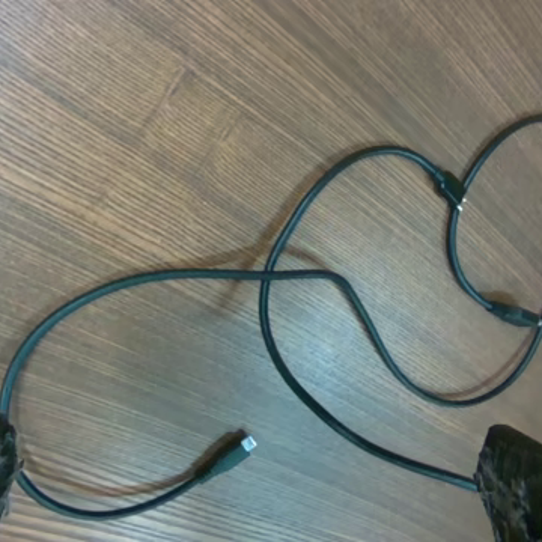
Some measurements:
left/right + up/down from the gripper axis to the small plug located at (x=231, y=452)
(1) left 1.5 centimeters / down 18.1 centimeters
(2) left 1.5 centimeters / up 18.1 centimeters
1
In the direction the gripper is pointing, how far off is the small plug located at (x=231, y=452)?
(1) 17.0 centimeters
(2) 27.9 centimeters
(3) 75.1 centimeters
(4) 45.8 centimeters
1
